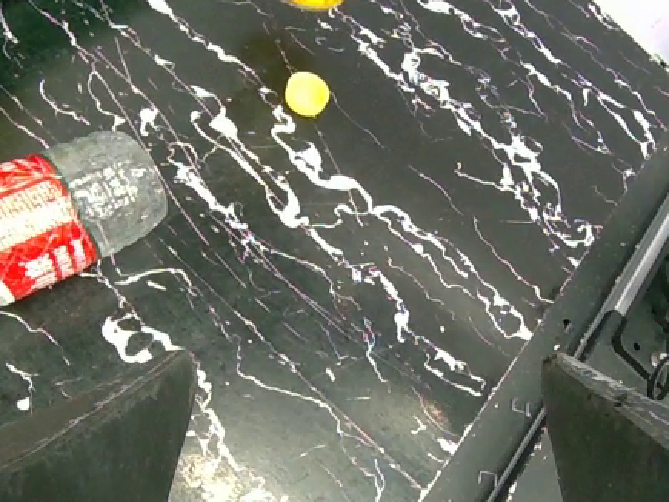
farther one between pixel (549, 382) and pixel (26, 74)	Pixel (26, 74).
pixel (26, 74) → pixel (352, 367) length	27 centimetres.
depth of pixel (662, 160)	56 centimetres.
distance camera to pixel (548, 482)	37 centimetres.
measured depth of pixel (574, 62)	57 centimetres.
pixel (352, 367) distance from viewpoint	37 centimetres.
